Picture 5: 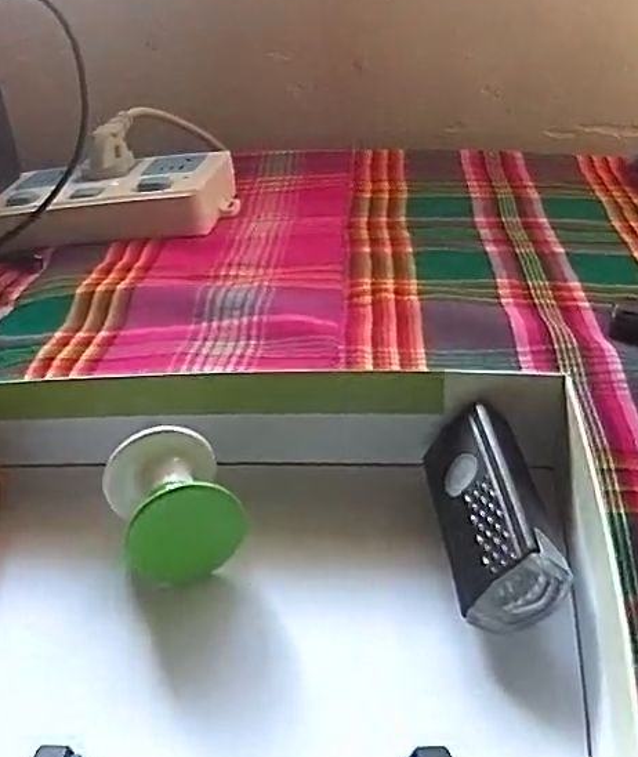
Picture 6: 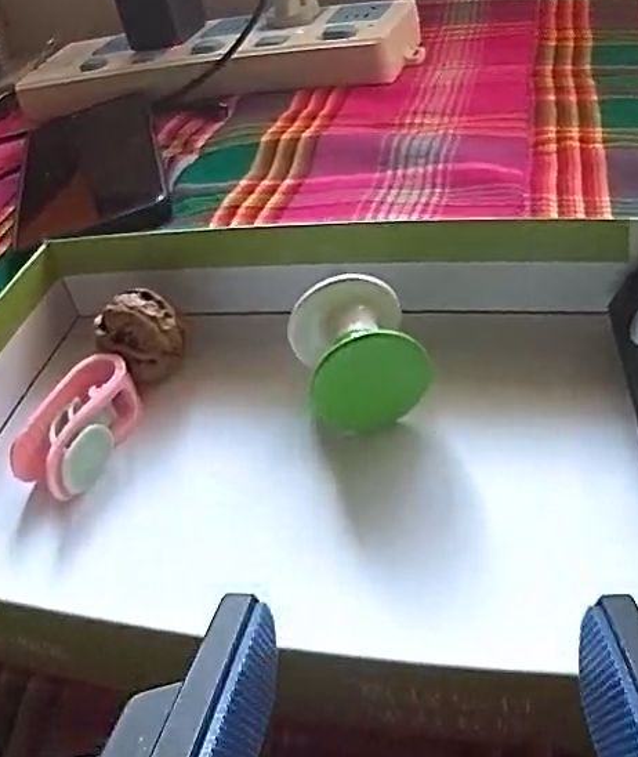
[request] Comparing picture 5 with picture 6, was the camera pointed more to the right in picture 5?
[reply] Yes.
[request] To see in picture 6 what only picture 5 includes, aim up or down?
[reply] Up.
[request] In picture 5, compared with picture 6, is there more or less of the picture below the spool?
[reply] Less.
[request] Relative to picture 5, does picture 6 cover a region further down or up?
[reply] Down.
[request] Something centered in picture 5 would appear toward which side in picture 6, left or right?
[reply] Right.
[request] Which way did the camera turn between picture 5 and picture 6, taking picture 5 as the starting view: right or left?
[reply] Left.
